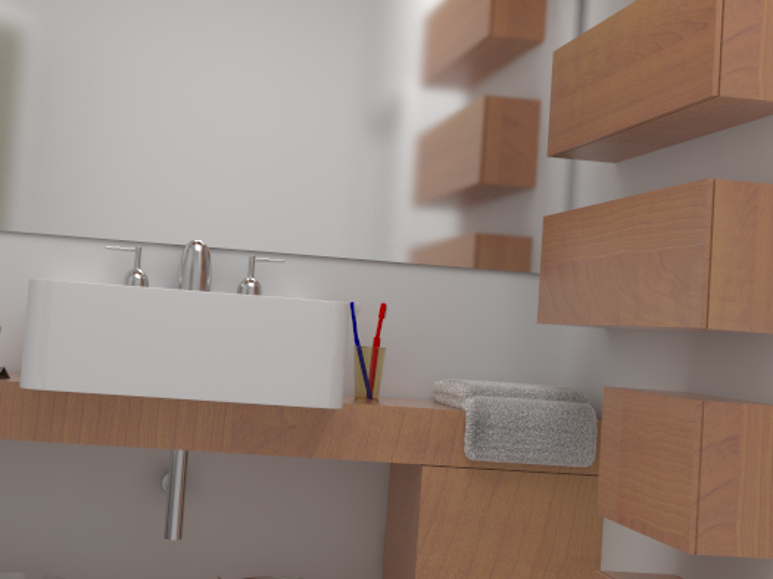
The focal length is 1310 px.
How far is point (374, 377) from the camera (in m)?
3.02
